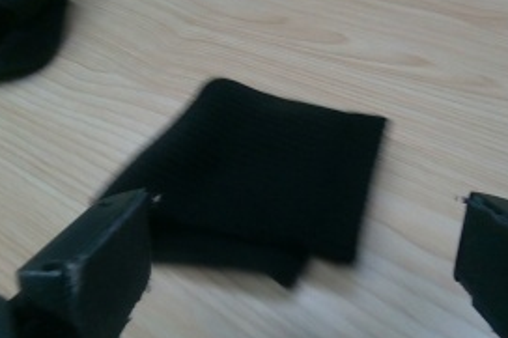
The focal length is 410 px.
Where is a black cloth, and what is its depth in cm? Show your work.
Pixel: (256, 167)
Edges: (137, 157), (362, 209)
Span in pixels = sqrt((362 - 137)^2 + (209 - 157)^2) = 231 px
True span: about 9.9 cm
Distance = focal length * true span / span in pixels = 410 * 9.9 / 231 = 17.6 cm
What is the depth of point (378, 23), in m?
0.248
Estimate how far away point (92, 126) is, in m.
0.213
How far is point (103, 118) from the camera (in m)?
0.215
